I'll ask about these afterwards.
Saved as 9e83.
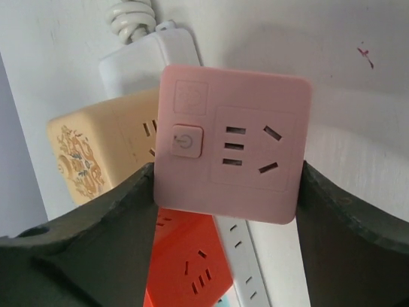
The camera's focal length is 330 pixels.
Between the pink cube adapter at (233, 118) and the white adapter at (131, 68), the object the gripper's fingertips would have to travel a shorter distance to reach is the pink cube adapter.
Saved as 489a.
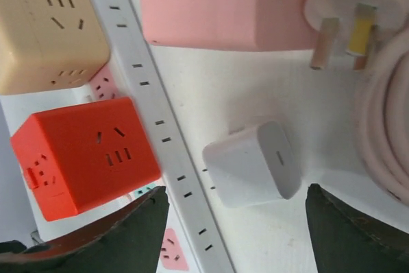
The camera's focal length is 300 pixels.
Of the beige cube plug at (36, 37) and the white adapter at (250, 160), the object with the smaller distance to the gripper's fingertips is the white adapter.
